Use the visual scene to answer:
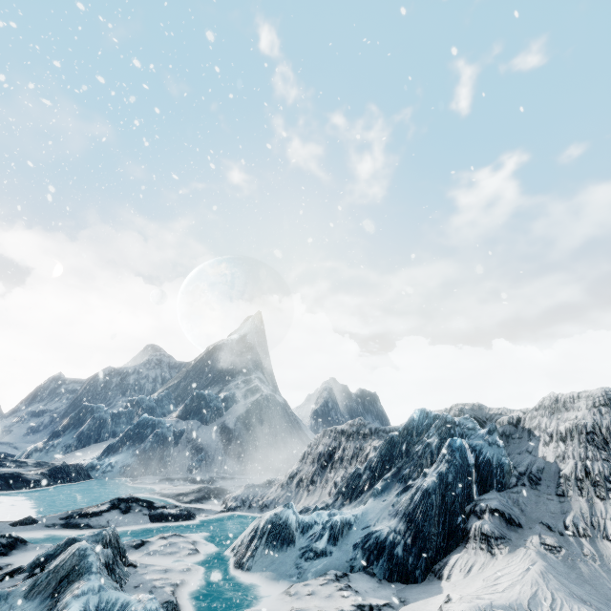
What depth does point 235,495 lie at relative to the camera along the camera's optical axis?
17625 mm

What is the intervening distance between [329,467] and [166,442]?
24.1m

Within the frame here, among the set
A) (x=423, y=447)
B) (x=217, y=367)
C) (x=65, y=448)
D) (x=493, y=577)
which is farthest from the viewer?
(x=217, y=367)

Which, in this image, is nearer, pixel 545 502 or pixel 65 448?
pixel 545 502

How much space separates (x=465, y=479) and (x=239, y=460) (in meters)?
31.2

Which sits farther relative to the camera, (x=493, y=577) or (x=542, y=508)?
(x=542, y=508)

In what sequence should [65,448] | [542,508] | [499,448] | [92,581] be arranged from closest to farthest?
[92,581] → [542,508] → [499,448] → [65,448]

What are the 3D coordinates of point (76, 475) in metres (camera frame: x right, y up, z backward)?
(-18.72, -13.95, -25.02)

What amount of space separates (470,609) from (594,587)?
121 inches

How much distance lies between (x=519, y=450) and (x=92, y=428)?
47786 millimetres

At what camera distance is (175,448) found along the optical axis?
35.3 metres

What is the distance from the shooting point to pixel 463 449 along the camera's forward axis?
1113 centimetres

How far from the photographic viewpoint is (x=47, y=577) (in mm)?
5680

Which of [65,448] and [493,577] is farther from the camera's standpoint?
[65,448]

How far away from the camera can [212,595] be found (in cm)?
775

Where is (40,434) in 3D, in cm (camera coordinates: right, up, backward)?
(-6271, -3062, -7231)

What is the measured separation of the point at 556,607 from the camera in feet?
18.9

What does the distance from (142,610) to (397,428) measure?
16.2 meters

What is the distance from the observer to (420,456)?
12.4m

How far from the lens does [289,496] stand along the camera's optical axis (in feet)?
56.1

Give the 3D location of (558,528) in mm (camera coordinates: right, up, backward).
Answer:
(6715, -5906, -8094)

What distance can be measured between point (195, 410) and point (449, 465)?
38327mm

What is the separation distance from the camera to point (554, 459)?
10.2 metres
